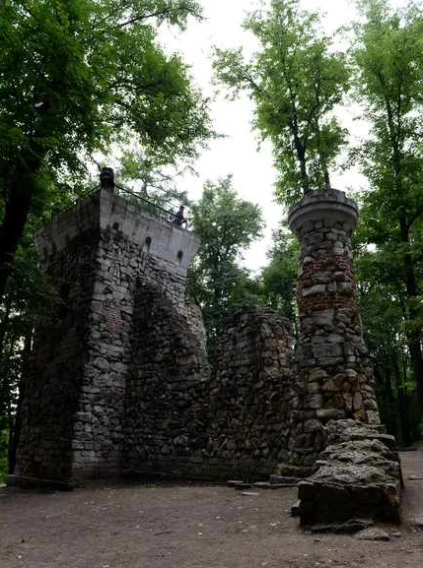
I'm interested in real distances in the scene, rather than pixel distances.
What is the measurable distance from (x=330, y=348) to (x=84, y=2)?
8.92 metres

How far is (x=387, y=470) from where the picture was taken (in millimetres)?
4821

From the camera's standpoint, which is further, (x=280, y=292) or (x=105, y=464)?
(x=280, y=292)

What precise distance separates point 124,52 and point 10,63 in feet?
15.6

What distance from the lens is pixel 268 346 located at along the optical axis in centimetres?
881

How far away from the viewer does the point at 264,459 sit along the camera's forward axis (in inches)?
318

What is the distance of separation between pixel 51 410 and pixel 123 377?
6.59 feet

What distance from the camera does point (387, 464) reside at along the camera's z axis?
4.89 meters

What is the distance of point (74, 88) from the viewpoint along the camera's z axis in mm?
8773

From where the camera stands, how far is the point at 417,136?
1567 cm

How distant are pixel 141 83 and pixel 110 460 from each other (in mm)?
10374

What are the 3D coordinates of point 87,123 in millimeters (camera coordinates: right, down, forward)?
(-2734, -3537, 9464)

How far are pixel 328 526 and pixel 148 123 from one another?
11.4m

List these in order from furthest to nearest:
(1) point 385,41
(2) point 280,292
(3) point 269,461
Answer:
(2) point 280,292, (1) point 385,41, (3) point 269,461

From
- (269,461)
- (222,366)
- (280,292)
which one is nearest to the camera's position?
(269,461)

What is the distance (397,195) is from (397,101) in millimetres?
3914

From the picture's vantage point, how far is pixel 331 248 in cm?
764

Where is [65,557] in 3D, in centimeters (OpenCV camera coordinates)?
(-137, 258, 408)

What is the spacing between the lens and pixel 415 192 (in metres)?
13.9

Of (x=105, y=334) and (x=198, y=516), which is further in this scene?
(x=105, y=334)

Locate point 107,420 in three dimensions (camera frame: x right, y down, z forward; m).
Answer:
(-2.63, 3.48, 10.98)

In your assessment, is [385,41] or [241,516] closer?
[241,516]

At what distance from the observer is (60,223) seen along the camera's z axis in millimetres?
13233
